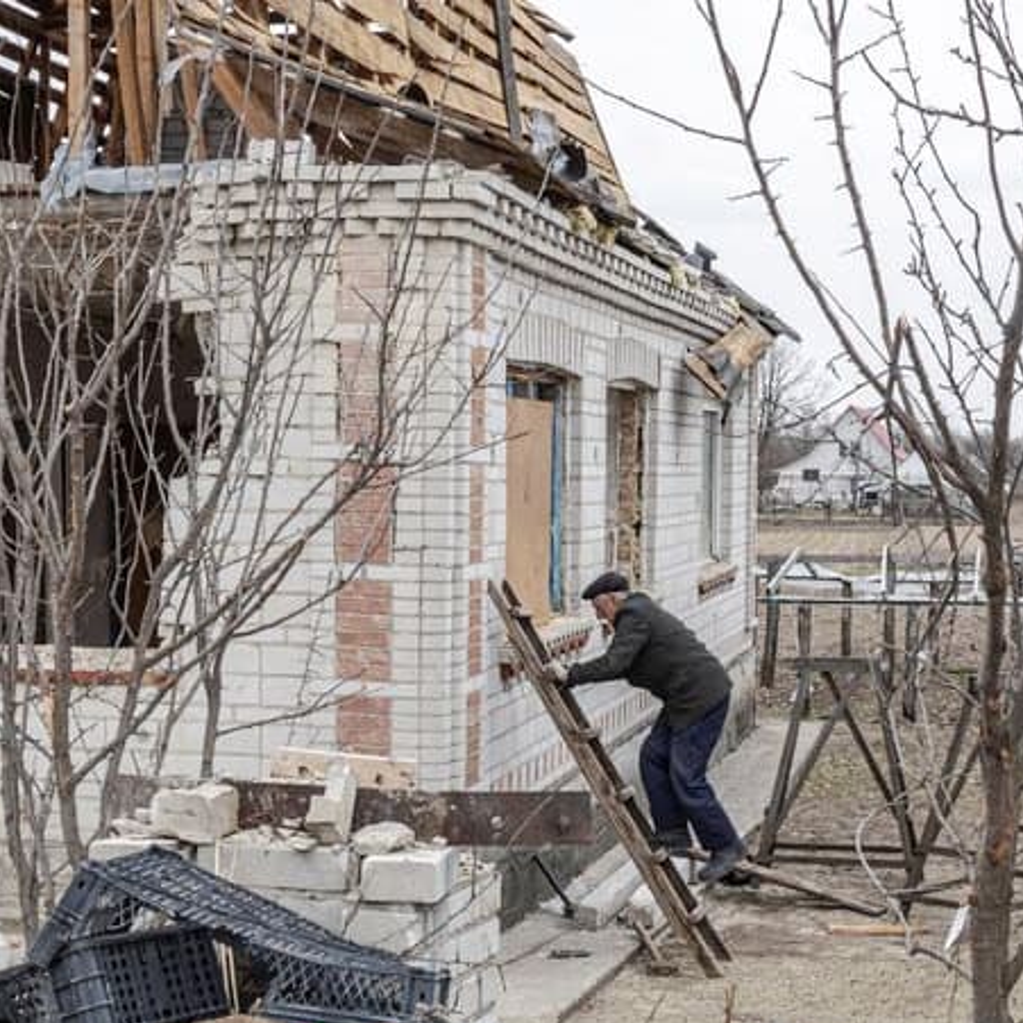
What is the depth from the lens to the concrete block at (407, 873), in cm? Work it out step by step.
Edges: (358, 876), (458, 876)
Physical size across the line of sight ≈ 34.7 cm
Size in pixels = 458 - 358 = 100 px
Focal length ≈ 2050 px
Depth = focal length · physical size / size in pixels = 2050 · 34.7 / 100 = 711.4 cm
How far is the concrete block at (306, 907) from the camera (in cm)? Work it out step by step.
Edges: (260, 890), (346, 932)
Physical size across the line of sight ≈ 33.0 cm
Size in pixels = √((346 - 260)² + (932 - 890)²) = 96 px
Depth = focal length · physical size / size in pixels = 2050 · 33.0 / 96 = 704.7 cm
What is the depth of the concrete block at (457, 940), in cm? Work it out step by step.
Edges: (421, 954), (501, 938)
Physical size across the line of sight ≈ 30.7 cm
Size in pixels = √((501 - 421)² + (954 - 938)²) = 82 px
Depth = focal length · physical size / size in pixels = 2050 · 30.7 / 82 = 767.5 cm
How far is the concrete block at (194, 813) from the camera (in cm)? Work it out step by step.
Edges: (148, 813), (238, 813)
Physical size across the line of sight ≈ 30.9 cm
Size in pixels = 238 - 148 = 90 px
Depth = focal length · physical size / size in pixels = 2050 · 30.9 / 90 = 703.8 cm
